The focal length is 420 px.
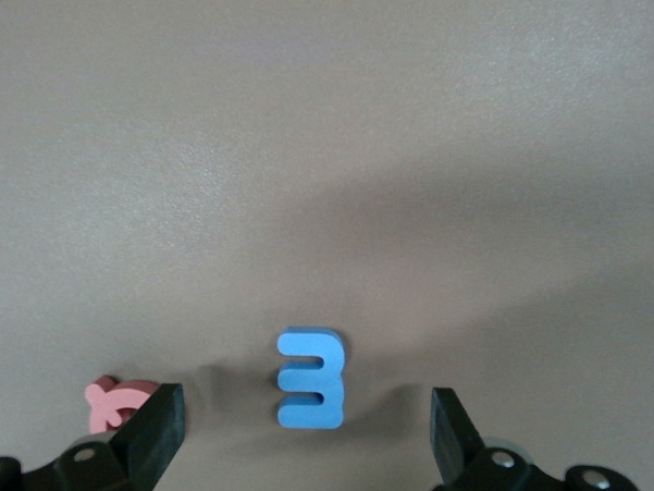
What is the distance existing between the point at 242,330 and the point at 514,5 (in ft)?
0.495

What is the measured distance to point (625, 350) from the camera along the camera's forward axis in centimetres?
15.4

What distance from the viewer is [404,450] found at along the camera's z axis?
0.162 metres

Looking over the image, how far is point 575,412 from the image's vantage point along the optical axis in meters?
0.158

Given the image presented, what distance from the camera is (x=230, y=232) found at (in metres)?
0.156

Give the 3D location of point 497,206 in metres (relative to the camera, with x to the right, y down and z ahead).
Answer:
(0.062, -0.014, 0.151)

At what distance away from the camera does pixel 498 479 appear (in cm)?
9.6

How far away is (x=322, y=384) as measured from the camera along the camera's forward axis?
0.500 ft

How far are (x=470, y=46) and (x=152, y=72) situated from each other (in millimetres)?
113

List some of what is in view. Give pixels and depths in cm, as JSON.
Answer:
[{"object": "pink letter", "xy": [118, 402], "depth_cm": 15.8}]

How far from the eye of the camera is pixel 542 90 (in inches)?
5.75

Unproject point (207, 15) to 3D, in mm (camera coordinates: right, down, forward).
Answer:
(-42, -81, 149)

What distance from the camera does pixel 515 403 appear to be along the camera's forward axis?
6.23 inches

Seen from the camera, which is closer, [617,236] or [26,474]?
[26,474]

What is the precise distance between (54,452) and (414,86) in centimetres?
19.8

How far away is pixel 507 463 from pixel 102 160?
0.530ft

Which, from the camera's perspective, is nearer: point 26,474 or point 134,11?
point 26,474
